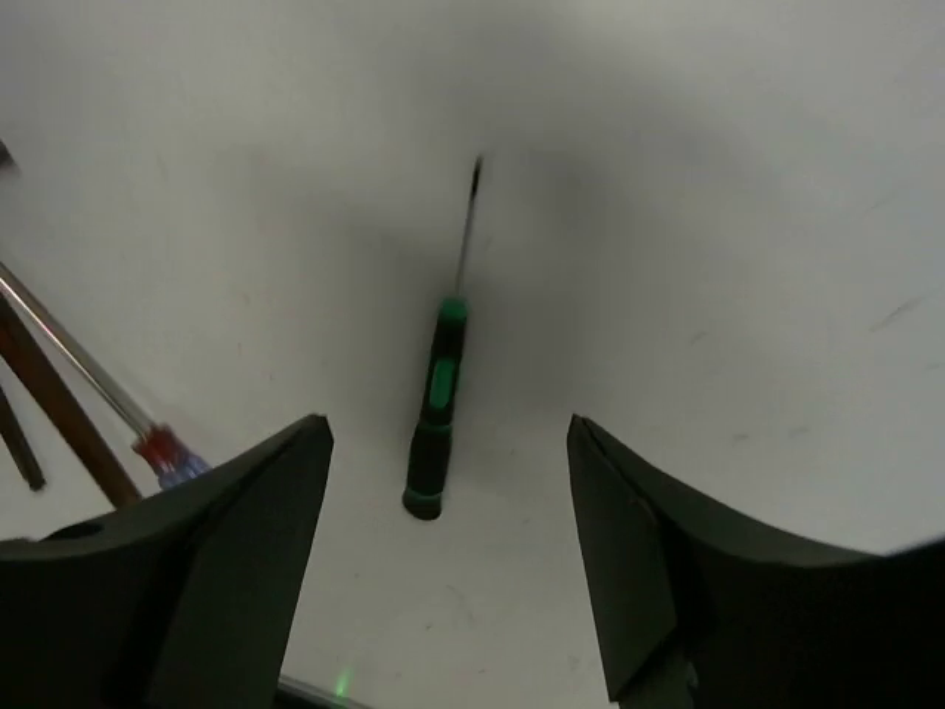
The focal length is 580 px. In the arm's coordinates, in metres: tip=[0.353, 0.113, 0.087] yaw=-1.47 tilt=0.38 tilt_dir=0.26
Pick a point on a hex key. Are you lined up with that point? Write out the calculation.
Hex key: at (52, 401)
Going straight down, the gripper lands at: (470, 302)
Offset right in the image ≈ -0.181 m
Offset up in the image ≈ -0.051 m
Image right, in the arm's axes = (cos(yaw), sin(yaw)) = (cos(-1.47), sin(-1.47)) = (0.101, -0.995)
Image up, in the arm's axes = (-sin(yaw), cos(yaw)) = (0.995, 0.101)
Move = offset right · image right + offset up · image up = -0.181 · (0.101, -0.995) + (-0.051) · (0.995, 0.101) = (-0.069, 0.175) m
New position = tip + move = (0.353, 0.113) + (-0.069, 0.175) = (0.284, 0.288) m
Distance to move = √((-0.069)² + 0.175²) = 0.188 m
Lined up (within 0.02 m)? 0.188 ≥ 0.02, so no
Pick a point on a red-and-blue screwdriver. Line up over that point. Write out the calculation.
Red-and-blue screwdriver: at (148, 436)
Going straight down, the gripper lands at: (470, 302)
Offset right in the image ≈ -0.147 m
Offset up in the image ≈ -0.072 m
Image right, in the arm's axes = (cos(yaw), sin(yaw)) = (cos(-1.47), sin(-1.47)) = (0.101, -0.995)
Image up, in the arm's axes = (-sin(yaw), cos(yaw)) = (0.995, 0.101)
Move = offset right · image right + offset up · image up = -0.147 · (0.101, -0.995) + (-0.072) · (0.995, 0.101) = (-0.086, 0.139) m
New position = tip + move = (0.353, 0.113) + (-0.086, 0.139) = (0.267, 0.252) m
Distance to move = √((-0.086)² + 0.139²) = 0.163 m
Lined up to begin with (within 0.02 m)? 0.163 ≥ 0.02, so no
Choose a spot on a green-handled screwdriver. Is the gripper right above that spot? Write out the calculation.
Green-handled screwdriver: at (433, 436)
Going straight down, the gripper lands at: (470, 302)
Offset right in the image ≈ -0.015 m
Offset up in the image ≈ -0.058 m
Image right, in the arm's axes = (cos(yaw), sin(yaw)) = (cos(-1.47), sin(-1.47)) = (0.101, -0.995)
Image up, in the arm's axes = (-sin(yaw), cos(yaw)) = (0.995, 0.101)
Move = offset right · image right + offset up · image up = -0.015 · (0.101, -0.995) + (-0.058) · (0.995, 0.101) = (-0.059, 0.009) m
New position = tip + move = (0.353, 0.113) + (-0.059, 0.009) = (0.294, 0.122) m
Distance to move = √((-0.059)² + 0.009²) = 0.060 m
Lined up (within 0.02 m)? 0.060 ≥ 0.02, so no
